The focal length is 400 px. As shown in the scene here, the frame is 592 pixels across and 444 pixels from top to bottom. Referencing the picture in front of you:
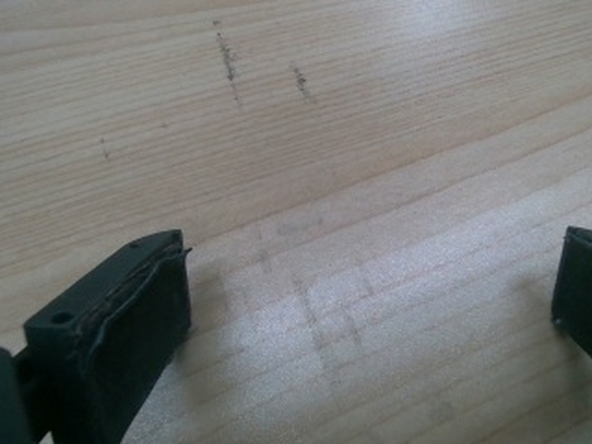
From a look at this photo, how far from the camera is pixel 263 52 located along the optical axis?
137 mm

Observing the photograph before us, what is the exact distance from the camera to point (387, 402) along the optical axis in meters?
0.089

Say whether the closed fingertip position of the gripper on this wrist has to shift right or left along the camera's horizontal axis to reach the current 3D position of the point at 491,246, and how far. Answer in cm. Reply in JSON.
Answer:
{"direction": "right", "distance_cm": 3.3}

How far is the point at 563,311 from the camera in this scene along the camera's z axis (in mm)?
85

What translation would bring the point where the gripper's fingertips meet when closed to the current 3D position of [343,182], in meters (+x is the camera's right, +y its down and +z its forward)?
(-0.005, -0.019, 0.002)

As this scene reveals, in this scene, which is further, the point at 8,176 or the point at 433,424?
the point at 8,176

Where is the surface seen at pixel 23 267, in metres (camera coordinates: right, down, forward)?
(-0.073, 0.012, 0.113)

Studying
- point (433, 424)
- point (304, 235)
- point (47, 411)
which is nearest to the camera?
point (47, 411)

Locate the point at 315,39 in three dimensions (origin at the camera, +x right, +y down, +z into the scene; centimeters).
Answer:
(0.7, -6.3, 13.8)

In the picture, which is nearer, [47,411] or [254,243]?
[47,411]

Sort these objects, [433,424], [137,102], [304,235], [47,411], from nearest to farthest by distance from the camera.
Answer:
[47,411], [433,424], [304,235], [137,102]

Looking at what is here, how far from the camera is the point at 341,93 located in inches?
5.01

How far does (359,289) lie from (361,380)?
0.022 meters

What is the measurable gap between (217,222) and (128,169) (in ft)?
0.110

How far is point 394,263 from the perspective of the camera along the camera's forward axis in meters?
0.103

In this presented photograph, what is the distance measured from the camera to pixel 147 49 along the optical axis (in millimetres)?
143

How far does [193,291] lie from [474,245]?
0.074m

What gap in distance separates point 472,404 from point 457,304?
23 mm

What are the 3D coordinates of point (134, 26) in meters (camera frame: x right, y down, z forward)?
(-0.058, -0.070, 0.148)

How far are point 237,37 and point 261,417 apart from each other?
0.120m

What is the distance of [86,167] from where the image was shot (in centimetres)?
12.4

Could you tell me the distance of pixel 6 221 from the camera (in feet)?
0.391

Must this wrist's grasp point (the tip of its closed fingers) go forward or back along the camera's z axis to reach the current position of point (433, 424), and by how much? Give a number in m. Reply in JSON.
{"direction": "back", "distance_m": 0.026}

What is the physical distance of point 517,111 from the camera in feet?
0.388

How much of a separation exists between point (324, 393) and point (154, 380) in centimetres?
3.8

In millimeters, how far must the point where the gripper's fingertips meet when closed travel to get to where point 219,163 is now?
49

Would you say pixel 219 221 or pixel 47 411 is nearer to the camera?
pixel 47 411
